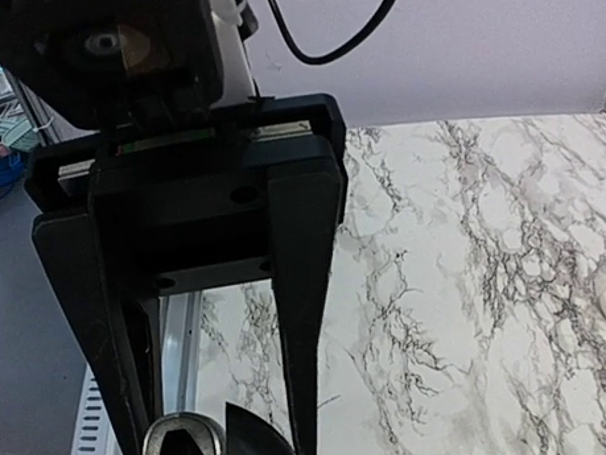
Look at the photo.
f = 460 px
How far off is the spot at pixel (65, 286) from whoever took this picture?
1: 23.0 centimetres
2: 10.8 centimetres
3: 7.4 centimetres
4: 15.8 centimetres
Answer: 2: 10.8 centimetres
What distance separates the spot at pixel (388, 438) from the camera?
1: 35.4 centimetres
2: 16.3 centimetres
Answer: 1: 35.4 centimetres
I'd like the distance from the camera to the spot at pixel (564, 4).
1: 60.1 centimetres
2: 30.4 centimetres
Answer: 1: 60.1 centimetres
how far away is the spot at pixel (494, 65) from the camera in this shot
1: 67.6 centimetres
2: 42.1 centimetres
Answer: 1: 67.6 centimetres
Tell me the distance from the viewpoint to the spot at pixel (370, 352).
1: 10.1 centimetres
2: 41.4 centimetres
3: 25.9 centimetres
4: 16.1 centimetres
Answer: 2: 41.4 centimetres
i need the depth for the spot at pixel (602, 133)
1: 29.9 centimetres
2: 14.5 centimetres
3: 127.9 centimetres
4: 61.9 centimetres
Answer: 4: 61.9 centimetres
